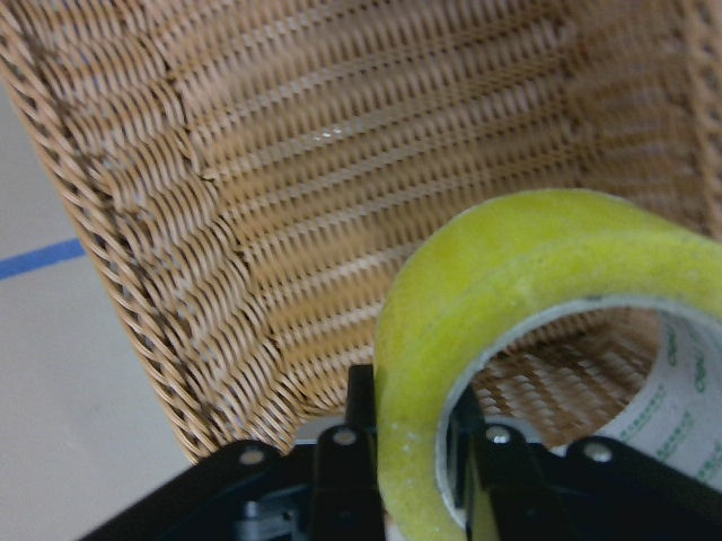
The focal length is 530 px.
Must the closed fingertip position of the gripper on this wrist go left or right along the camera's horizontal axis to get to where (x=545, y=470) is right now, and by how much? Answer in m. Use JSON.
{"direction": "right", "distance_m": 0.023}

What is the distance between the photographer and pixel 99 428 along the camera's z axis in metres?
0.310

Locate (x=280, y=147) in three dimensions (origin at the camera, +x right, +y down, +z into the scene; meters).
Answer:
(-0.042, -0.057, 0.247)

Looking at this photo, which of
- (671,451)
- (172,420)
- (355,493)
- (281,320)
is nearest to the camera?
(355,493)

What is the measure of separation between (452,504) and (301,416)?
0.529ft

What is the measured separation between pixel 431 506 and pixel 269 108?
0.183 meters

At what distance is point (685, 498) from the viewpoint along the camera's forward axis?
9.1 centimetres

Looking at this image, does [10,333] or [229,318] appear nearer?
[229,318]

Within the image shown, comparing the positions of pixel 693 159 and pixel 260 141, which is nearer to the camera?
pixel 693 159

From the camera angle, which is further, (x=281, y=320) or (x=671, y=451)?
(x=281, y=320)

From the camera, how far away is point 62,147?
0.196m

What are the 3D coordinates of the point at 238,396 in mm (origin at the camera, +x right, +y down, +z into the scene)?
(-61, 60, 246)

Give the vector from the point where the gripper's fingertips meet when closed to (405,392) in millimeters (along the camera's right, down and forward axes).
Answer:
(-3, -10, -36)

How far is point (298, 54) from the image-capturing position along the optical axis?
9.25 inches

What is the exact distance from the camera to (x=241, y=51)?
0.234 meters

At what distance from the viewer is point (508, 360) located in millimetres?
279

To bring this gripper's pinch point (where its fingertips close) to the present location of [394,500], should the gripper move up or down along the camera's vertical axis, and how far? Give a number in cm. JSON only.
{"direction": "down", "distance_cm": 2.0}

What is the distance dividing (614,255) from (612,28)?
14.2cm

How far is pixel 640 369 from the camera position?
0.814 feet

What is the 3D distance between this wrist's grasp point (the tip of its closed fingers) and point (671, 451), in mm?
94

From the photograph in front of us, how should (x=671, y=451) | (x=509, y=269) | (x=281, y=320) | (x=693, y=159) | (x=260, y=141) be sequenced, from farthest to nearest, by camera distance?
1. (x=281, y=320)
2. (x=260, y=141)
3. (x=693, y=159)
4. (x=671, y=451)
5. (x=509, y=269)

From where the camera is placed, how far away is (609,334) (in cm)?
27.2

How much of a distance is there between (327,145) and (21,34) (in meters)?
0.124

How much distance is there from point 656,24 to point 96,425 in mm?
342

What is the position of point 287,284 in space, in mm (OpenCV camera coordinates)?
(-42, 8, 268)

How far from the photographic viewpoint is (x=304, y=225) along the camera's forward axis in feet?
0.849

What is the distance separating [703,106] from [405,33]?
12.2 cm
